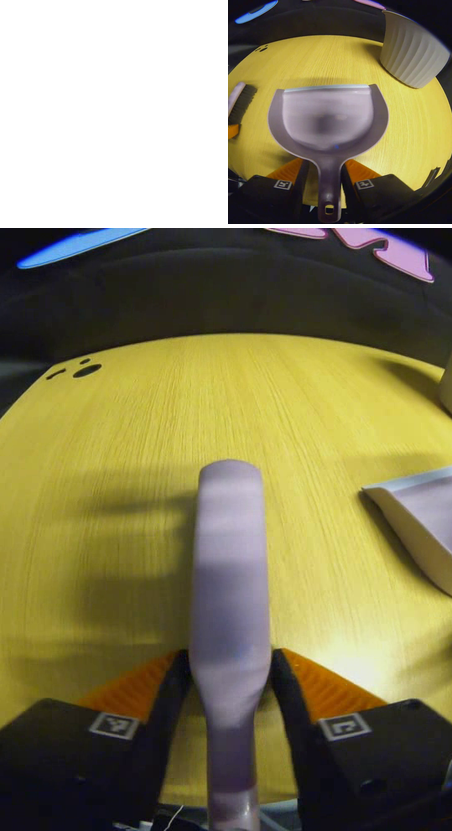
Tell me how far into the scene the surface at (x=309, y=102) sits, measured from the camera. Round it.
Close to 16 cm.
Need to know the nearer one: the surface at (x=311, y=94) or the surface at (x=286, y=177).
The surface at (x=286, y=177) is closest.
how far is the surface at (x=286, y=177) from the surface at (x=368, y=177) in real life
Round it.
I'd say 8 cm.
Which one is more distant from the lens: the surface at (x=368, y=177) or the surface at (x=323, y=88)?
It would be the surface at (x=323, y=88).
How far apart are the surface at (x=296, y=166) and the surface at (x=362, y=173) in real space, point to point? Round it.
~7 cm
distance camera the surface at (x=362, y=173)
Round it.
About 8 cm from the camera.
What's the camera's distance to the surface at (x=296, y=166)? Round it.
It's roughly 9 cm from the lens.
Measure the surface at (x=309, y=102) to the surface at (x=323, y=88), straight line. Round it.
Roughly 4 cm.
